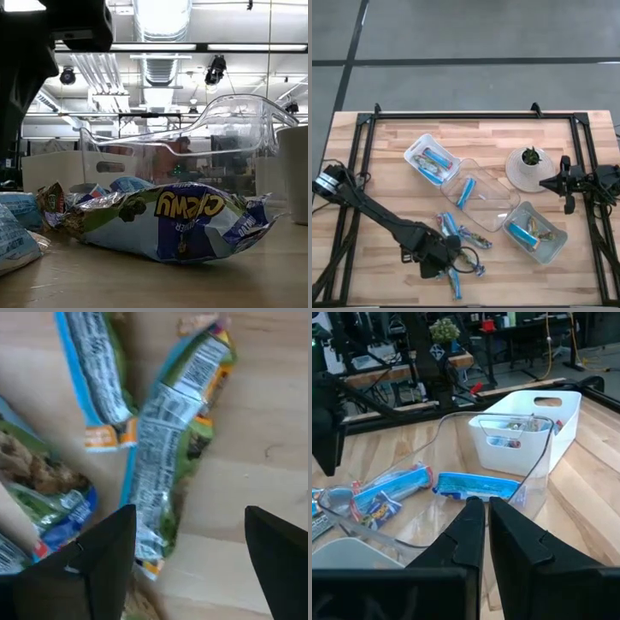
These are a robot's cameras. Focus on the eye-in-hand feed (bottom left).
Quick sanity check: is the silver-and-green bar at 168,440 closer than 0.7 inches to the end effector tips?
no
